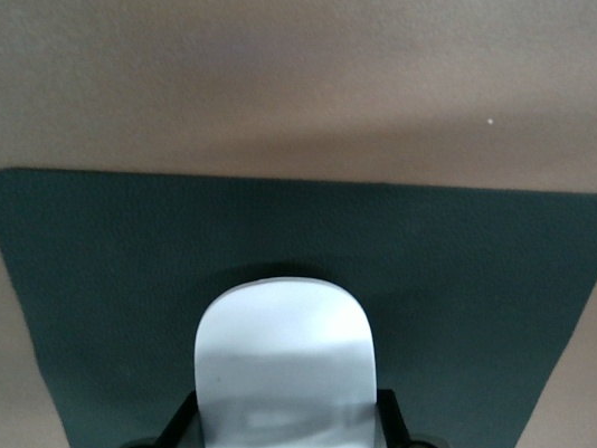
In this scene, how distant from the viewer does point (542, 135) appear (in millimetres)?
130

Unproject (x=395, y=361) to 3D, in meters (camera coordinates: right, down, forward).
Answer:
(0.039, 0.056, 0.171)

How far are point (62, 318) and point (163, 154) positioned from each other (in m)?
0.07

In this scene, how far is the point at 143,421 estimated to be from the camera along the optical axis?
180 millimetres

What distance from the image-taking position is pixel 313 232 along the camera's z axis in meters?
0.14

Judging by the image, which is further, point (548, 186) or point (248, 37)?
point (548, 186)

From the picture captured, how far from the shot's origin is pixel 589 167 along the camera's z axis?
0.14 m

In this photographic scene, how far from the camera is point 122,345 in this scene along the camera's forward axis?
161 millimetres

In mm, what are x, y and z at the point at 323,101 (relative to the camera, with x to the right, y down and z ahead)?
(7, -34, 123)

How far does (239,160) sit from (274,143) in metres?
0.01

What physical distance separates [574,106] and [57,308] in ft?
0.59

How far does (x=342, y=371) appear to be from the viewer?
0.452 ft

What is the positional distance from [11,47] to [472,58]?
12.0cm

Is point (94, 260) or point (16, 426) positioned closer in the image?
point (94, 260)

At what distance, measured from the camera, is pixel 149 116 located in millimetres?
123

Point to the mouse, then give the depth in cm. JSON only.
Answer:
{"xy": [286, 387], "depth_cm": 13.9}

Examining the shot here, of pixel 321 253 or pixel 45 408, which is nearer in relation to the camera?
pixel 321 253

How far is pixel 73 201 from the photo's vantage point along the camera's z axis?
13.4cm
